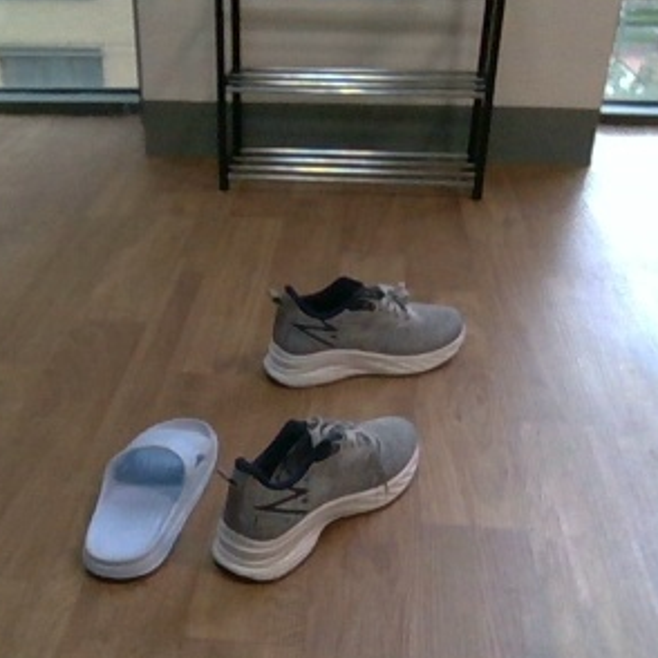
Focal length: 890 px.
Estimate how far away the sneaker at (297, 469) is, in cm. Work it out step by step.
Real span ≈ 9.8 cm
Opposite edges: (276, 438), (333, 521)
Span in pixels = √((333 - 276)² + (521 - 438)²) = 101 px
Distance = focal length × real span / span in pixels = 890 × 9.8 / 101 = 86.4 cm
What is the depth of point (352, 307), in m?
1.133
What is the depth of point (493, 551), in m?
0.870
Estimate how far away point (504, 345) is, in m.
1.236
